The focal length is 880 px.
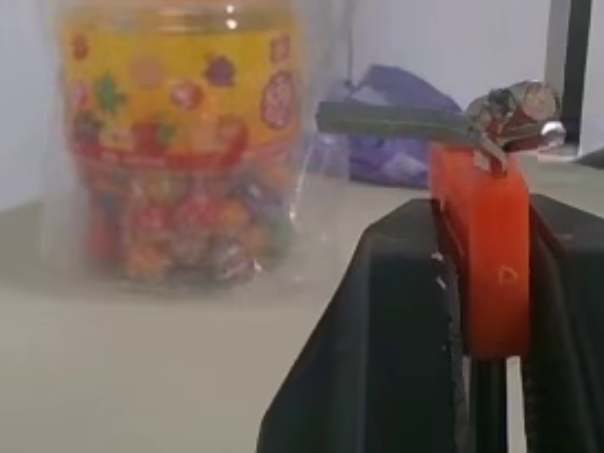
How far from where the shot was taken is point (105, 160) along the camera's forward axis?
492 millimetres

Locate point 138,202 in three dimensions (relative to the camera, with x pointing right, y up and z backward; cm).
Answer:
(-9.0, 1.4, -49.3)

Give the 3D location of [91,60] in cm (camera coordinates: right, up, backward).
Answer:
(-11.3, 9.0, -47.8)

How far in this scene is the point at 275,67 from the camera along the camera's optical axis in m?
0.495

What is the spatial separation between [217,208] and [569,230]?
16.73 inches

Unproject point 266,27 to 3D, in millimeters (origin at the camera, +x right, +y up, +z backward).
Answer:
(-20, 111, -482)

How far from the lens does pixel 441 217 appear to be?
0.090 meters

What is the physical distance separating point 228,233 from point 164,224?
0.121 ft

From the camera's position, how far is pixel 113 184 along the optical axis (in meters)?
0.494

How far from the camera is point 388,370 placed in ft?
0.220

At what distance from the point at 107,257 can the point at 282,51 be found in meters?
0.153

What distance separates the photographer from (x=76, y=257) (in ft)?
1.718

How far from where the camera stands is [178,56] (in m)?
0.466

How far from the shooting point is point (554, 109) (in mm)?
85

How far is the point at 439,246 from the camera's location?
0.083 metres
